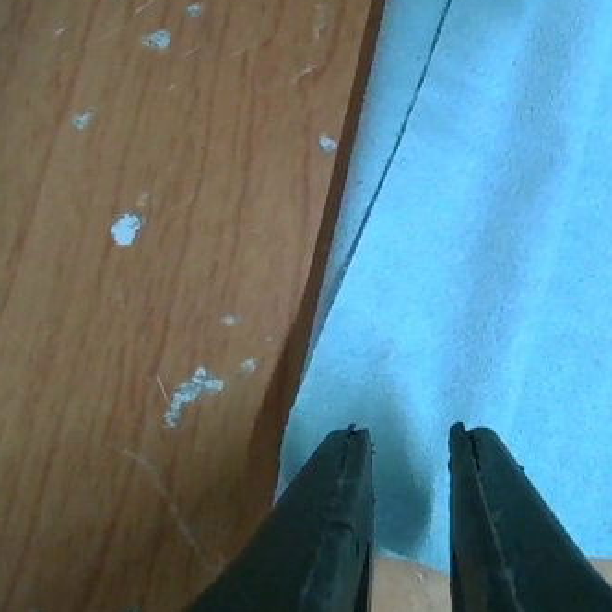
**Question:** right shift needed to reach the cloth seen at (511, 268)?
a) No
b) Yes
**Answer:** b

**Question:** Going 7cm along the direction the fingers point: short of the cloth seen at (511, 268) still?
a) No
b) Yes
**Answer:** a

